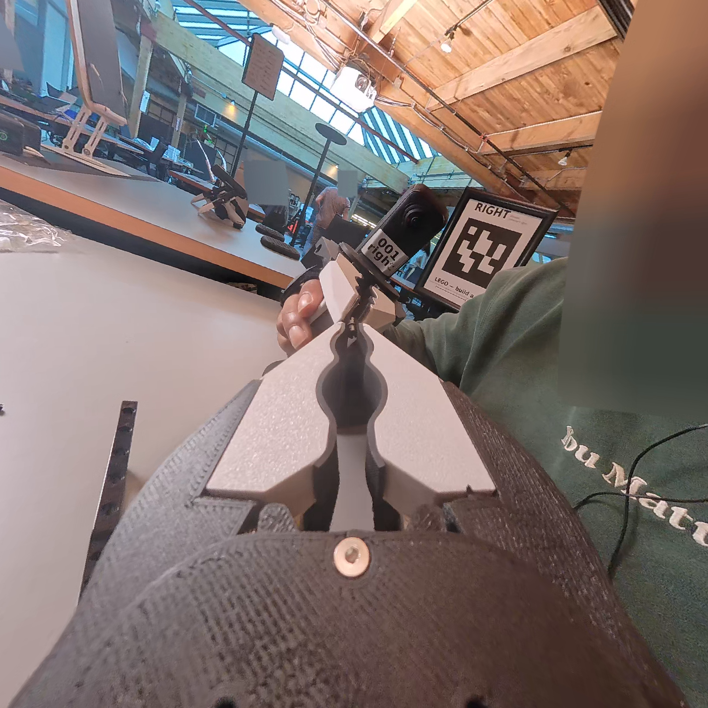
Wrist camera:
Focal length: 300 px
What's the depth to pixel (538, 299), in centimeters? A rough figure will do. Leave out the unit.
34
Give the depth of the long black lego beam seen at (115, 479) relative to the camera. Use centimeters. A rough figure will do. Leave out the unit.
14
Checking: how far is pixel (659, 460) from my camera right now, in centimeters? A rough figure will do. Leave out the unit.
20
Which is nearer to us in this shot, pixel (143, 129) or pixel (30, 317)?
pixel (30, 317)
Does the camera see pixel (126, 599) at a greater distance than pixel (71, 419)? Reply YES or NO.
NO
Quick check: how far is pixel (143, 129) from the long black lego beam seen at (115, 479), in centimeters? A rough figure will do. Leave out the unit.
682
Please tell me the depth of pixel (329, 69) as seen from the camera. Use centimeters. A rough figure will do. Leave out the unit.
422
